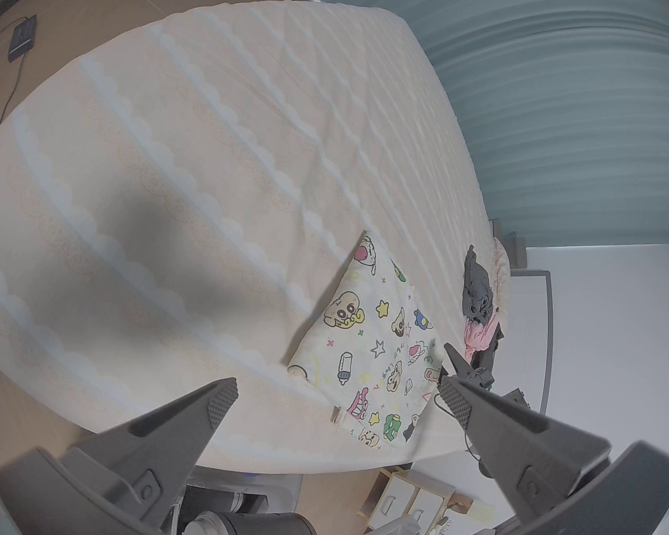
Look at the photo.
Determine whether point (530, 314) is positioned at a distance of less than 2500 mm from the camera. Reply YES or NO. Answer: YES
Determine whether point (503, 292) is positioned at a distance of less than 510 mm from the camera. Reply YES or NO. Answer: NO
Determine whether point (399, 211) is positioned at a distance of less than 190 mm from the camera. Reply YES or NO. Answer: NO
